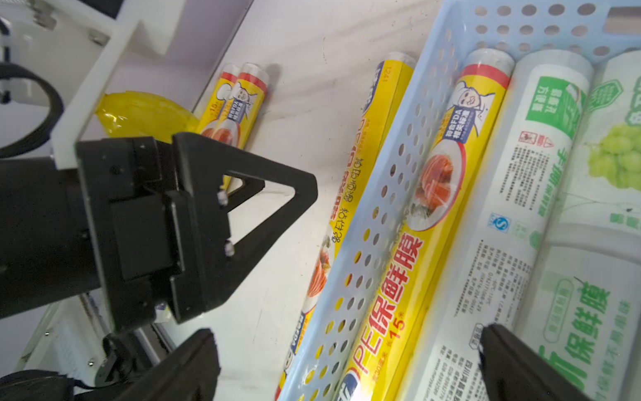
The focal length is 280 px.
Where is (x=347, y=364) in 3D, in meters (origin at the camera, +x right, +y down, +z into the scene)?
(0.020, 0.107, 0.203)

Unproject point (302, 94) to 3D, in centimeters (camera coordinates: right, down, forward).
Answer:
(-2.2, -12.7, 35.5)

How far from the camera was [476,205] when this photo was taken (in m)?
0.174

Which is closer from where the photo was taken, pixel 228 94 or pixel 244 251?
pixel 244 251

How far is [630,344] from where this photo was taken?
4.96 inches

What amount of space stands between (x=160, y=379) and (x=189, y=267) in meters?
0.045

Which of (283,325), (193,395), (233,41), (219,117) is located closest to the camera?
(193,395)

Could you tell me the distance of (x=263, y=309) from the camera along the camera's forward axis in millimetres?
299

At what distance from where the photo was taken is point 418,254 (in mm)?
190

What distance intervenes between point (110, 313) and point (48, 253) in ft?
0.117

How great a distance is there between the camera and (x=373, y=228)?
18.8 centimetres

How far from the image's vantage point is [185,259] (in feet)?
0.383

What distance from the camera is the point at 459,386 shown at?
155 millimetres

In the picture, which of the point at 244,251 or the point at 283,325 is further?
the point at 283,325

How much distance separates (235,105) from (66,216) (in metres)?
0.276

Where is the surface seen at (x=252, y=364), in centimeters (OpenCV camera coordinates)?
(-6.4, 14.7, 28.8)

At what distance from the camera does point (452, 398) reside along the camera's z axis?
0.154 metres

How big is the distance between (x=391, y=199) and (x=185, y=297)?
13.7 cm

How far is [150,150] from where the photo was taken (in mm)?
119

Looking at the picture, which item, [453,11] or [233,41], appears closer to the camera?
[453,11]

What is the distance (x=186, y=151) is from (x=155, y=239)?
0.033 m

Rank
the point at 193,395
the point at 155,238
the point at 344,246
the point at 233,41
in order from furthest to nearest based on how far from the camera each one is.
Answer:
the point at 233,41 > the point at 344,246 > the point at 155,238 > the point at 193,395

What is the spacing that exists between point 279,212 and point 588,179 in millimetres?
176
